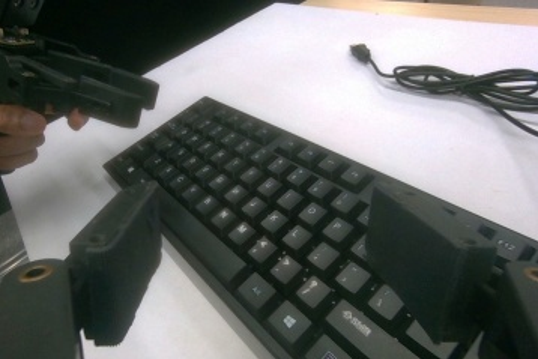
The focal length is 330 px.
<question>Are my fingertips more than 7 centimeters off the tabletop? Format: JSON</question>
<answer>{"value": true}</answer>
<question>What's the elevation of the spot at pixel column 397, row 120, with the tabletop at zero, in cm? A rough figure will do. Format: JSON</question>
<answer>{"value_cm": 0}</answer>
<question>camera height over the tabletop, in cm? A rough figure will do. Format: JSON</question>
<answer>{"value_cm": 18}</answer>
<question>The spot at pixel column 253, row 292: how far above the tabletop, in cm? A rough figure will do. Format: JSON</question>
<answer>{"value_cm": 2}</answer>
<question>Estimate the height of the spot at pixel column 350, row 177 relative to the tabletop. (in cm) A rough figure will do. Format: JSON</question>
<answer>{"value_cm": 2}</answer>
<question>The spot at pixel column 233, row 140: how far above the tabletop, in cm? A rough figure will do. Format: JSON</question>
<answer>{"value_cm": 2}</answer>
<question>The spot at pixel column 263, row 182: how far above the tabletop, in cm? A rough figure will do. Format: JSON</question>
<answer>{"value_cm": 2}</answer>
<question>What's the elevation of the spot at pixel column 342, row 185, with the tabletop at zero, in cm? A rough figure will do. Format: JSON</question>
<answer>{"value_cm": 2}</answer>
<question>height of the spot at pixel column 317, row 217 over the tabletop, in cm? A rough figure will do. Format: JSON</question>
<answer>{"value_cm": 2}</answer>
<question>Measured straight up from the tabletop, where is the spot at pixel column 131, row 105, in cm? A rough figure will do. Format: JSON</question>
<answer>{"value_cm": 9}</answer>
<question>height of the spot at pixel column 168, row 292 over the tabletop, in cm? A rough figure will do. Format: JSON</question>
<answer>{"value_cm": 0}</answer>
